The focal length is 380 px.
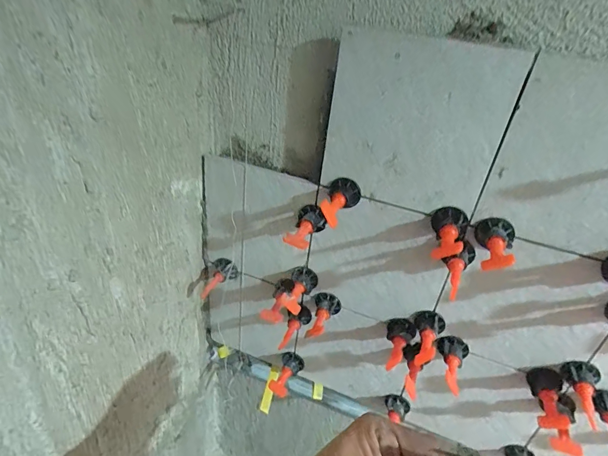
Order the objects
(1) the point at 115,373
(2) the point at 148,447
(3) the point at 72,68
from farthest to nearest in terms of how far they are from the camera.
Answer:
(2) the point at 148,447 > (1) the point at 115,373 > (3) the point at 72,68

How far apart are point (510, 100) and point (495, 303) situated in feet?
0.642

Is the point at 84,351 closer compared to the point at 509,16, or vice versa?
the point at 509,16

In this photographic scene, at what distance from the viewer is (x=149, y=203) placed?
368 mm

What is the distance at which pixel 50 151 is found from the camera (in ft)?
0.857

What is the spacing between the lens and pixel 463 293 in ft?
1.258

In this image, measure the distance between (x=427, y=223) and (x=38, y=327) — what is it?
0.340 m

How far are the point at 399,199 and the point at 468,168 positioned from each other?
0.067 metres

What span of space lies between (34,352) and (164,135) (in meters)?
0.210

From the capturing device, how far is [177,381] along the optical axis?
530 mm

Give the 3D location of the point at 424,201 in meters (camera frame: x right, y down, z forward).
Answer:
(0.113, -0.025, 0.353)

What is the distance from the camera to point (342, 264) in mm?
425

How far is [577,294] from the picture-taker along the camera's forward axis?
0.342m

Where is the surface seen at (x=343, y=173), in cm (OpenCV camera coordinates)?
(3.9, -5.4, 37.2)

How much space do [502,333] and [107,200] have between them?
1.315 feet

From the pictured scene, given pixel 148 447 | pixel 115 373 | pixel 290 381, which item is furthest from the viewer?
pixel 290 381

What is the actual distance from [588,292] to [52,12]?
0.474 meters

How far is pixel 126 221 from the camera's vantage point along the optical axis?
1.136ft

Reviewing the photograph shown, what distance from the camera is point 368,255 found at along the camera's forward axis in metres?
0.405

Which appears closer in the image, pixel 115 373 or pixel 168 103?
pixel 168 103

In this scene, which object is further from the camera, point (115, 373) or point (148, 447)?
point (148, 447)

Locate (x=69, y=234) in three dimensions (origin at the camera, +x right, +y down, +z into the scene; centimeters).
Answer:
(-18.2, 0.5, 29.2)

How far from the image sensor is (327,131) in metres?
0.357
